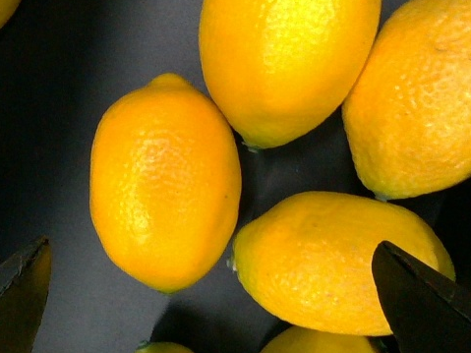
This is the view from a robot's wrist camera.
> Supposing the image were spun a quarter turn twice, would the yellow fruit at [291, 10] lie to the left or right of the round orange-yellow fruit at [164, 177]?
A. left
B. right
A
> If the robot pushed the yellow fruit at [291, 10] sideways toward the round orange-yellow fruit at [164, 177], would it push to the right or left, as seen by the camera?
A. left
B. right
A
> Scanning this photo from top to bottom, which of the yellow fruit at [291, 10] or the round orange-yellow fruit at [164, 177] do you reach last?
A. the round orange-yellow fruit
B. the yellow fruit
A
